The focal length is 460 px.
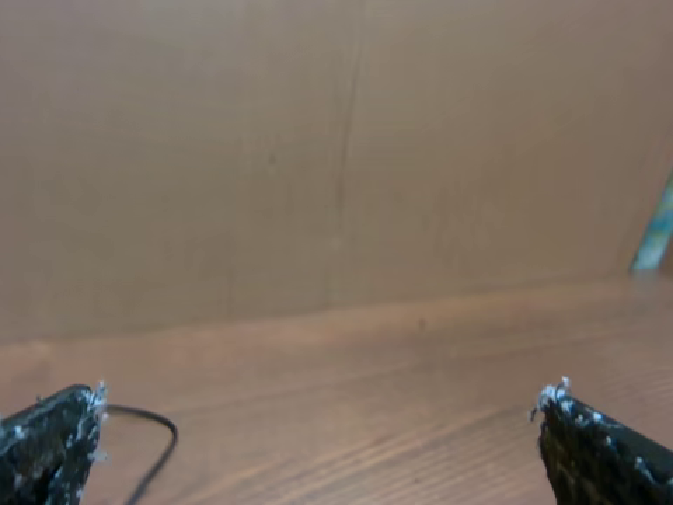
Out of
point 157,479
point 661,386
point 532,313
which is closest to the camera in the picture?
point 157,479

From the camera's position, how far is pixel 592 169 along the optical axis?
0.793 metres

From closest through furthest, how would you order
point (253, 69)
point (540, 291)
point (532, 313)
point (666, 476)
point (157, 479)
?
point (666, 476) → point (157, 479) → point (253, 69) → point (532, 313) → point (540, 291)

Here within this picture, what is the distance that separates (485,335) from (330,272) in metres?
0.247

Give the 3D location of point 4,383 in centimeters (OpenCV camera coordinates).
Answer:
(-36.1, 14.3, 48.3)

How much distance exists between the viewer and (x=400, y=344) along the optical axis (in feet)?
2.067

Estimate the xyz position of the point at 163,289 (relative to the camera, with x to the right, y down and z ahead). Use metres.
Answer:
(-0.225, 0.048, 0.587)

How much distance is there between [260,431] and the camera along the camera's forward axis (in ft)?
1.523

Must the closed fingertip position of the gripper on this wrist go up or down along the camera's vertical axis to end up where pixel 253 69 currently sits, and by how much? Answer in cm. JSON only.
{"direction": "up", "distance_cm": 24.3}

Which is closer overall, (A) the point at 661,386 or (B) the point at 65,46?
(B) the point at 65,46

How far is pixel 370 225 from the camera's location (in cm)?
66.6

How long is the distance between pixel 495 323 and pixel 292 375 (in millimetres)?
340

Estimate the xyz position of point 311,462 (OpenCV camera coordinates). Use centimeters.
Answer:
(-2.4, 20.2, 43.6)

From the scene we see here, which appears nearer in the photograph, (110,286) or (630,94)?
(110,286)

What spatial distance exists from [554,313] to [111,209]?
2.232ft

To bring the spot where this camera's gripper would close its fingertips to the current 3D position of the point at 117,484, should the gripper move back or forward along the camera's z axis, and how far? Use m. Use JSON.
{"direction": "forward", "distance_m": 0.295}

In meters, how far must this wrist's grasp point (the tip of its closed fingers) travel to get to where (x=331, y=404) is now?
0.436

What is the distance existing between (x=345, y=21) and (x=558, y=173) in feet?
1.480

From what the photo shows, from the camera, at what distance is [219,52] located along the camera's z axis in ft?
1.634

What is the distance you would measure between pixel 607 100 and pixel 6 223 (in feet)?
2.846

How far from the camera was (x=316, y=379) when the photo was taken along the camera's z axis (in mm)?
547

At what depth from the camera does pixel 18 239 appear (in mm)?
500

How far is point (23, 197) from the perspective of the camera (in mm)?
485

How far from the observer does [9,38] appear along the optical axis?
42.6 cm

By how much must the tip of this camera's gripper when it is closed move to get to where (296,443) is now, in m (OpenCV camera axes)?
(-0.037, 0.158, 0.359)

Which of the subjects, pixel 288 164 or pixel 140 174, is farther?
pixel 288 164

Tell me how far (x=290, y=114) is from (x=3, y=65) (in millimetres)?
296
